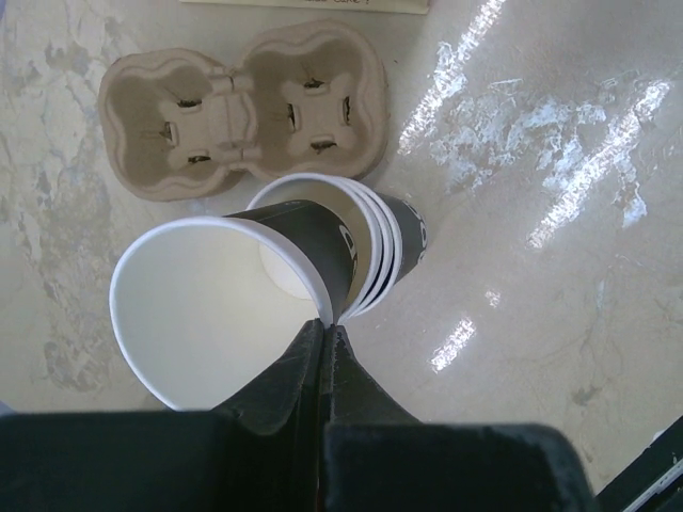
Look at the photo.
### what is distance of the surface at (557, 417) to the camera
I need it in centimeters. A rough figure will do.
roughly 37 centimeters

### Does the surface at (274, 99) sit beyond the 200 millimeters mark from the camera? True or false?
true

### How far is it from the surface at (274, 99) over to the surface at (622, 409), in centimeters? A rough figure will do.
roughly 38 centimeters

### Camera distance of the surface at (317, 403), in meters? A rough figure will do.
roughly 0.08 meters

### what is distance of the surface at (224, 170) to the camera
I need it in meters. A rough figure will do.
roughly 0.30 meters

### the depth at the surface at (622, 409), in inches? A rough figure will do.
roughly 14 inches

